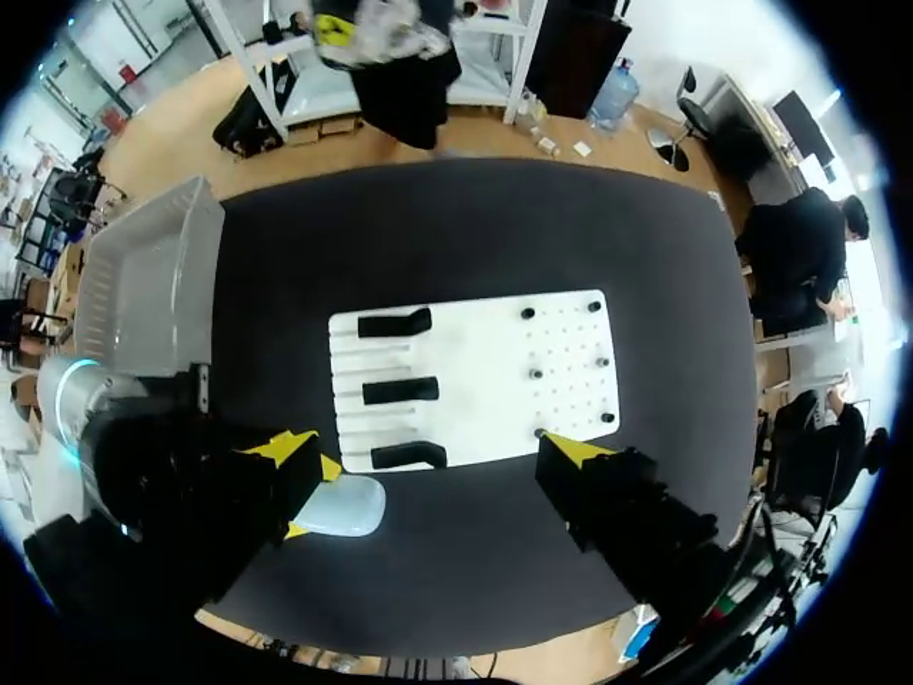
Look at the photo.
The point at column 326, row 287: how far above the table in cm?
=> around 0.0 centimetres
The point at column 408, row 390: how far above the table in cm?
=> around 2.6 centimetres
